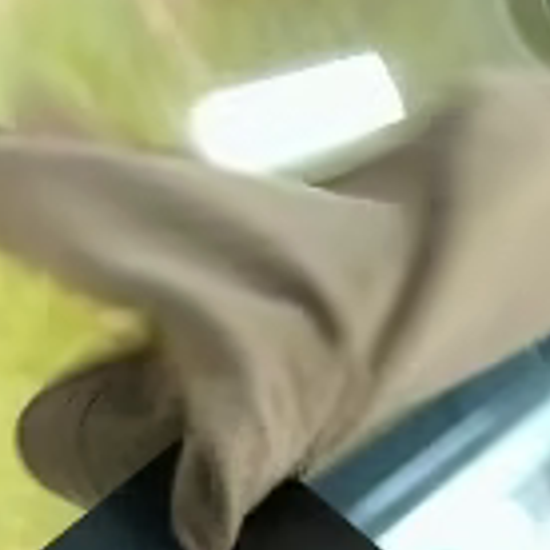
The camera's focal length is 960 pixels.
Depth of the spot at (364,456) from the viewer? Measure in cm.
73 cm

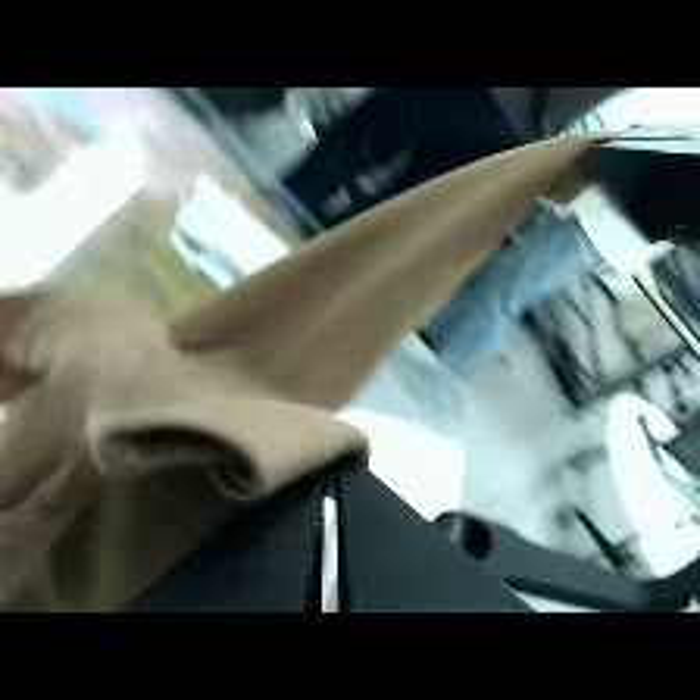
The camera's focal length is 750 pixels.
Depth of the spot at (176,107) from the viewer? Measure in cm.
103 cm

